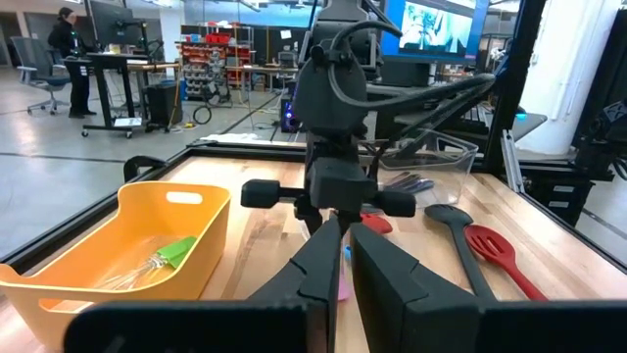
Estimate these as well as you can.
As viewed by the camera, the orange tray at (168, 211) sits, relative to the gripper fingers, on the left.
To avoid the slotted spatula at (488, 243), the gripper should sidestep left.
